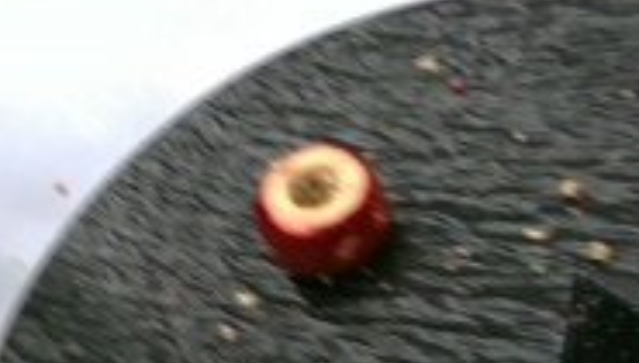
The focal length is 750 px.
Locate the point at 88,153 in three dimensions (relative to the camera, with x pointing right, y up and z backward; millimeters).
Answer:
(-84, 10, -266)

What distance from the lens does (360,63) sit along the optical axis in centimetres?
21.2

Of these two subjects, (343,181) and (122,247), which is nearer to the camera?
(343,181)

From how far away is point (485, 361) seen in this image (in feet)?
0.51

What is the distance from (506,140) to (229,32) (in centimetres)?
13.1

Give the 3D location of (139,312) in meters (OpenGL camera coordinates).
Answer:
(-0.046, -0.034, -0.188)

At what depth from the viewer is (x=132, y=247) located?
0.656 ft

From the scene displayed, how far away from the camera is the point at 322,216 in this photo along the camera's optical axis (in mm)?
168

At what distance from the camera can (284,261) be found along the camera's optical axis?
0.576 feet

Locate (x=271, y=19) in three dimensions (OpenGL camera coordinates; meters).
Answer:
(-0.019, 0.058, -0.278)

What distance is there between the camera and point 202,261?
19.4 centimetres

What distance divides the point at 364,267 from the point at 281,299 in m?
0.02

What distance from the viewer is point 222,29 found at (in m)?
0.29

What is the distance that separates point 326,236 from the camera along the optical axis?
0.548 feet

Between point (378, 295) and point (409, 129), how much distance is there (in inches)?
1.83

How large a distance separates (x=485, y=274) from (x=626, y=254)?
1.07 inches

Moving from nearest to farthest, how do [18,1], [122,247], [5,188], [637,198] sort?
[637,198] < [122,247] < [5,188] < [18,1]

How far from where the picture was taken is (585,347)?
0.09m

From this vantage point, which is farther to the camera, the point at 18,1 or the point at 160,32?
the point at 18,1

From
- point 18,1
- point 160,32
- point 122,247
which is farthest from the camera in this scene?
point 18,1

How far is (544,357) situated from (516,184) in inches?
1.67

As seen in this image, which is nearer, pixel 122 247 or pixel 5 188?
pixel 122 247

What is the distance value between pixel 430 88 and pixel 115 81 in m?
0.14
